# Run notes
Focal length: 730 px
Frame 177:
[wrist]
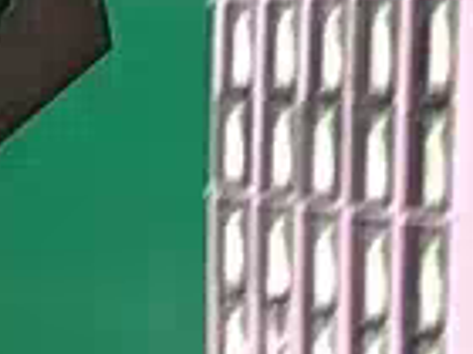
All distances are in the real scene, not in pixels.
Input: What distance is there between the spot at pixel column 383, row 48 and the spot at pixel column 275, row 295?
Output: About 21.3 cm, straight-line.
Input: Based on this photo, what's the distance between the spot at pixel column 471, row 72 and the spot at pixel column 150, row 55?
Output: Around 23.8 cm, point to point.
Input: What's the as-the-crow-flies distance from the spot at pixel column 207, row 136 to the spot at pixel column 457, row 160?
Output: Best guess: 21.6 cm.
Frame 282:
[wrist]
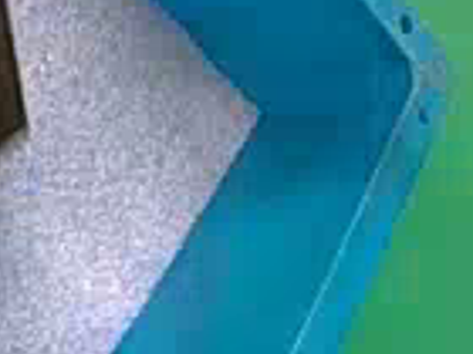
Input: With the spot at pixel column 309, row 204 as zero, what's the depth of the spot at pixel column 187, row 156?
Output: Roughly 4.9 cm farther from the camera.
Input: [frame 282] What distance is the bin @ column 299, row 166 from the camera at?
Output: The bin @ column 299, row 166 sits about 29.3 cm away.
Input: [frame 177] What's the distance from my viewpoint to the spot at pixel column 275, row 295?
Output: It's 58.4 cm away.
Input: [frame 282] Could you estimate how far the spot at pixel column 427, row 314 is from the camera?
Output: That's 42.2 cm.
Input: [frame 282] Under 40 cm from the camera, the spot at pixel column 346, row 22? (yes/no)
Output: Yes
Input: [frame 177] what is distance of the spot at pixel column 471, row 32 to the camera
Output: Roughly 48.8 cm.
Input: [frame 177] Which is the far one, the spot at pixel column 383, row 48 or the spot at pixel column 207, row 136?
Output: The spot at pixel column 207, row 136.
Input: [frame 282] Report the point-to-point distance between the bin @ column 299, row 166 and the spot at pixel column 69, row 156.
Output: 9.0 cm or so.
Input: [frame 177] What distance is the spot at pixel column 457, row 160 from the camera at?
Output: 48.6 cm.
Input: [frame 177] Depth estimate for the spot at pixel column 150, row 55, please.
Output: Roughly 55.9 cm from the viewpoint.
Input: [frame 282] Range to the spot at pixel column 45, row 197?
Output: Looks like 27.8 cm.
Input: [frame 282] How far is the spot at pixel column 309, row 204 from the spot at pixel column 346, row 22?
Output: They're about 7.0 cm apart.
